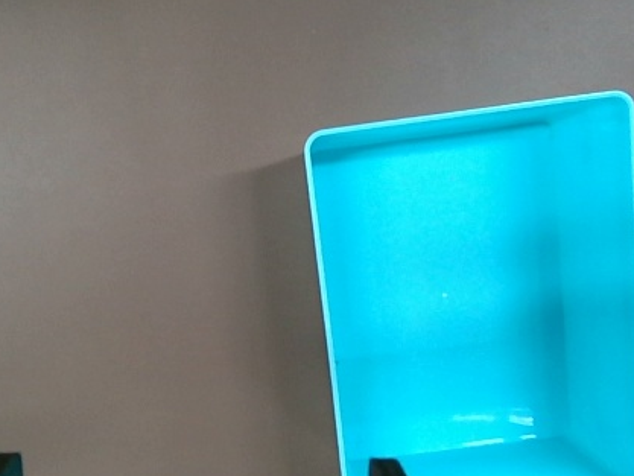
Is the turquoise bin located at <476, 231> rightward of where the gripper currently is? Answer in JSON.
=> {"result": true}
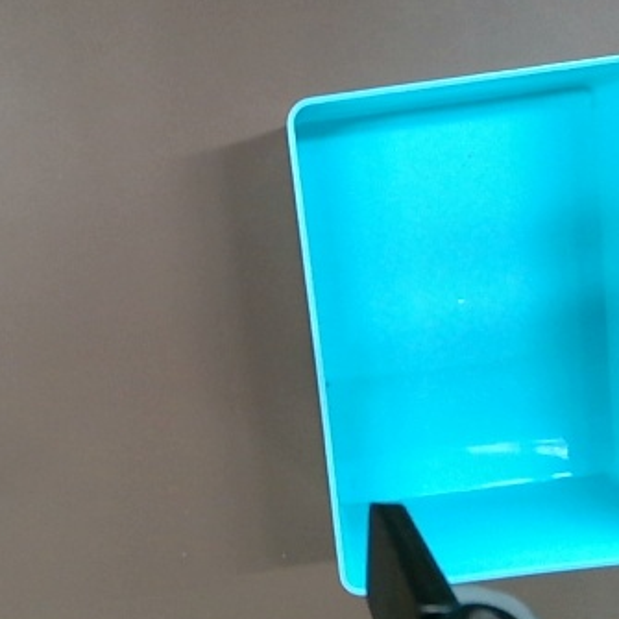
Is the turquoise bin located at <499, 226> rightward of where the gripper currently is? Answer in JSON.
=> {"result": true}
